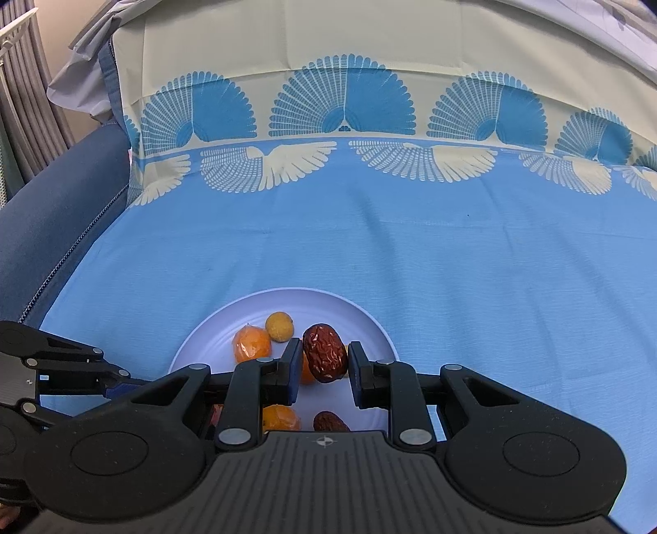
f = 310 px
1. Estimate the camera's range to the surface at <74, 203>. Roughly is fine.
About 0.39 m.
2. How far from the camera would you say the surface at <314, 17> is? Roughly is fine.
Looks like 0.40 m.
3. the depth at the surface at <327, 205>? Roughly is fine.
0.42 m.
